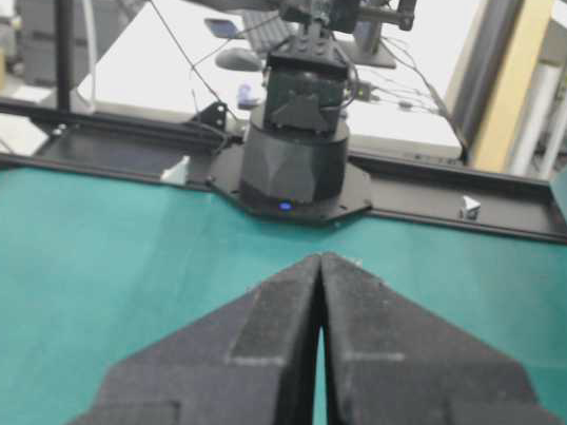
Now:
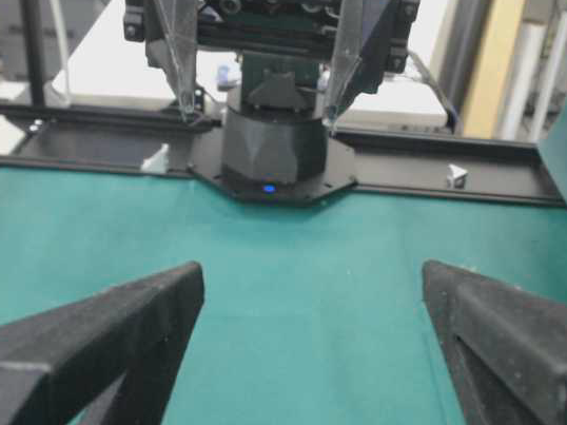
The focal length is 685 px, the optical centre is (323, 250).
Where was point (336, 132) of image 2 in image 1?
[354, 157]
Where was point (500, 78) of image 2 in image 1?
[513, 116]
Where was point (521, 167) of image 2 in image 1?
[533, 203]
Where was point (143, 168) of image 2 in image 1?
[163, 178]
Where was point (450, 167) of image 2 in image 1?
[463, 198]
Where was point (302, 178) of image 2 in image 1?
[319, 199]
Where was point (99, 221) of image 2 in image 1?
[117, 227]
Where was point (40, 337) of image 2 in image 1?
on the gripper
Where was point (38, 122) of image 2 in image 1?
[62, 127]
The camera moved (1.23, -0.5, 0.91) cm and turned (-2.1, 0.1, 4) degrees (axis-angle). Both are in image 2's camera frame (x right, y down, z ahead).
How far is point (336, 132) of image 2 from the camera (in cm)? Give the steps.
Same point in image 1: (354, 157)
Lens distortion: small
Without the rotation = (354, 157) rotated by (2.1, -0.1, -4) degrees = (345, 129)
Parallax in x = 345 - 336 = 9 px, too small to triangulate
Depth by eye ≈ 87.8 cm
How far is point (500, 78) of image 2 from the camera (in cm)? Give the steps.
Same point in image 1: (513, 116)
Lens distortion: small
Without the rotation = (513, 116) rotated by (2.1, -0.1, -4) degrees = (503, 77)
Parallax in x = 503 - 500 = 3 px, too small to triangulate
Depth by eye ≈ 189.3 cm
